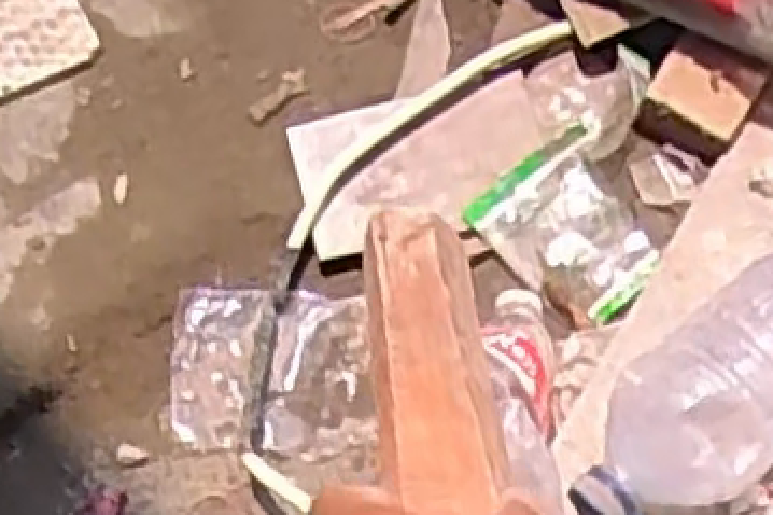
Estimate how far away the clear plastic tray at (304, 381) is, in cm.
81.1
